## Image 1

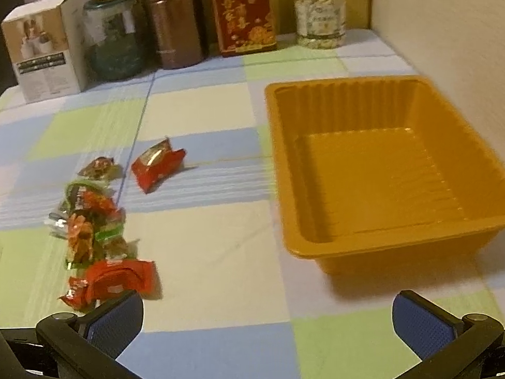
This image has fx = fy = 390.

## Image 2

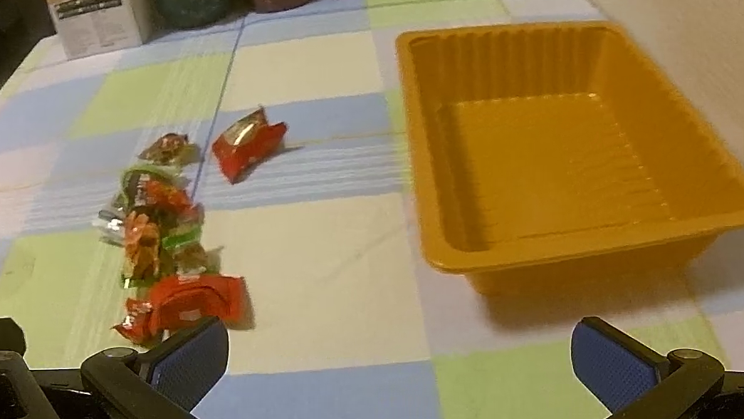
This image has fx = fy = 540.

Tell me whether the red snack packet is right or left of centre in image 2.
left
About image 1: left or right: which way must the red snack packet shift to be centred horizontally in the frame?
right
